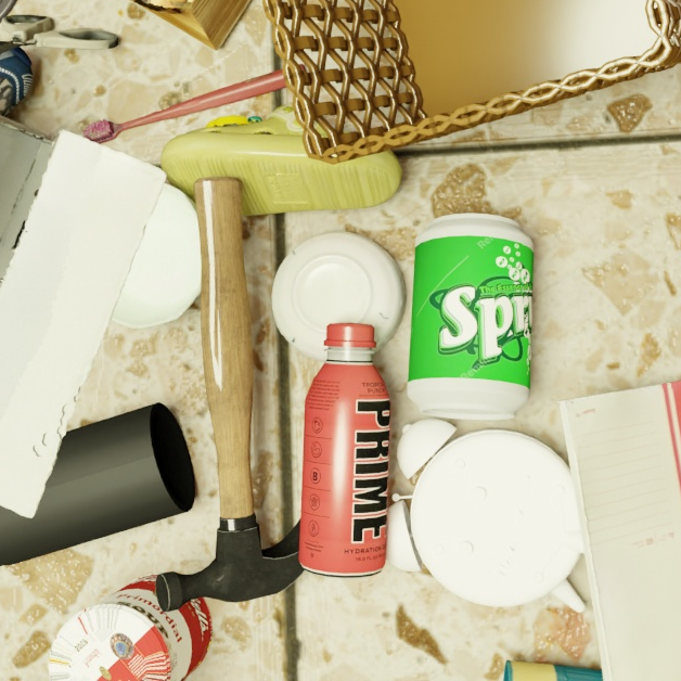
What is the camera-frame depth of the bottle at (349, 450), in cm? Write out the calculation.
Edge pixels: (353, 323), (343, 577)
True size parallel to the image plane ≈ 18.3 cm
Apparent size = √((353 − 343)² + (577 − 323)²) = 254 px
Focal length ≈ 1000 px
Distance = focal length × true size ÷ apparent size = 1000 × 18.3 ÷ 254 = 72.0 cm
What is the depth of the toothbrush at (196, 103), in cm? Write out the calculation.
Edge pixels: (84, 137), (283, 76)
True size parallel to the image plane ≈ 16.9 cm
Apparent size = √((283 − 84)² + (137 − 76)²) = 208 px
Distance = focal length × true size ÷ apparent size = 1000 × 16.9 ÷ 208 = 81.2 cm
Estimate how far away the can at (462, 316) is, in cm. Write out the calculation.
Edge pixels: (478, 213), (466, 420)
True size parallel to the image plane ≈ 15.1 cm
Apparent size = √((478 − 466)² + (420 − 213)²) = 207 px
Distance = focal length × true size ÷ apparent size = 1000 × 15.1 ÷ 207 = 72.9 cm
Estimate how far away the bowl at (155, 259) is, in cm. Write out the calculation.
Edge pixels: (184, 193), (132, 329)
True size parallel to the image plane ≈ 11.4 cm
Apparent size = √((184 − 132)² + (329 − 193)²) = 146 px
Distance = focal length × true size ÷ apparent size = 1000 × 11.4 ÷ 146 = 78.1 cm
